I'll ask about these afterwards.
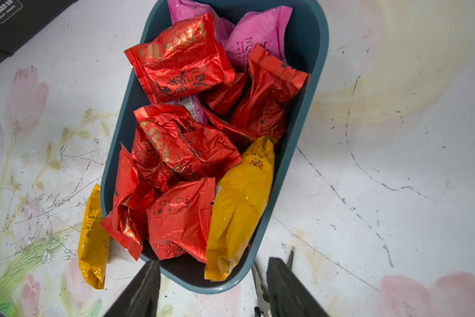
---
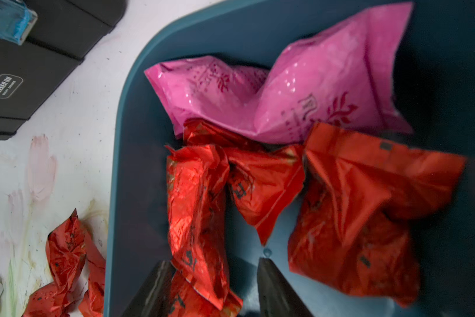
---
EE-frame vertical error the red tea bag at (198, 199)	Up by 0.017 m.
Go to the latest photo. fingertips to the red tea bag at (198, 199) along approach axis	0.030 m.
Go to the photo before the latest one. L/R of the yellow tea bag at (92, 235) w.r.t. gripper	Left.
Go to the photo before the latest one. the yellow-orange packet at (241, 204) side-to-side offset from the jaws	Right by 0.018 m.
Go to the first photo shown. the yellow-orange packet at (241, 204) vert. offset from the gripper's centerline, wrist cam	Up by 0.007 m.
